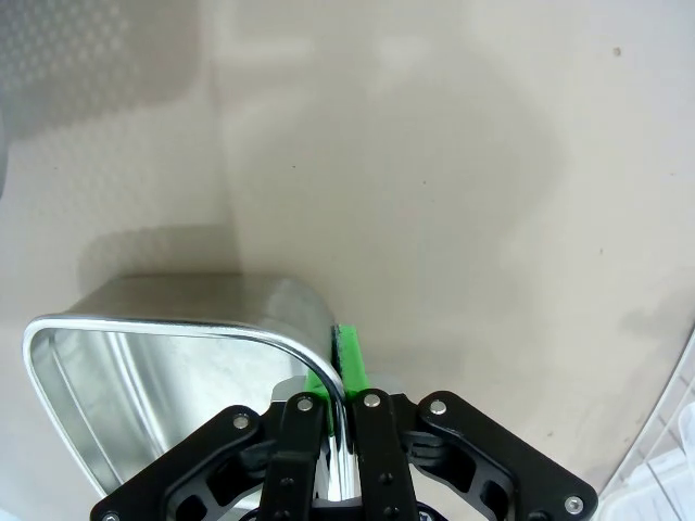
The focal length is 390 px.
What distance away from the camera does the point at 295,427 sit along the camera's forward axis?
96 millimetres

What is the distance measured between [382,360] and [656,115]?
0.515 ft

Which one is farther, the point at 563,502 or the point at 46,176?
the point at 46,176

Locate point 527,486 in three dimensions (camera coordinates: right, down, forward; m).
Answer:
(0.039, 0.049, 0.073)

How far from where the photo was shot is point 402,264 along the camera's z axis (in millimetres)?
141

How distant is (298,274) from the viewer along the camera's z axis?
0.143 meters

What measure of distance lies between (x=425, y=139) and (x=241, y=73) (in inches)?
2.50

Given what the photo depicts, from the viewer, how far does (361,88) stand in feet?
0.382

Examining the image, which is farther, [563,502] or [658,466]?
[658,466]

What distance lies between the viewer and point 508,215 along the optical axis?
134 millimetres

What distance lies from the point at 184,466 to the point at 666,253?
8.12 inches

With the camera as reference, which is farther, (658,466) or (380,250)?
(658,466)

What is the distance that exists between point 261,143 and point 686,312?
224mm

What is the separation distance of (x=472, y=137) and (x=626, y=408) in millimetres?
185

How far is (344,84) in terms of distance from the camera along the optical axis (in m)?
0.115

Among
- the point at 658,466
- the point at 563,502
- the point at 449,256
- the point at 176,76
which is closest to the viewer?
the point at 563,502

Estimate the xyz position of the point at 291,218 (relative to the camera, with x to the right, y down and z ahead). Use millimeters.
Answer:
(-21, -17, 133)

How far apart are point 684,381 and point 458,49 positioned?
23.9cm

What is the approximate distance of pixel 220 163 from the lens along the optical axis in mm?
125

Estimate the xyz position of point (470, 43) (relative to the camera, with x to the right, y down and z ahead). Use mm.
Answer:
(39, -73, 111)

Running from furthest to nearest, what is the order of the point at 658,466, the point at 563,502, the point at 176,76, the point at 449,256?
the point at 658,466
the point at 449,256
the point at 176,76
the point at 563,502

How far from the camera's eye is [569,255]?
0.142 m

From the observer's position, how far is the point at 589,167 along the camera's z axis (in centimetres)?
12.8
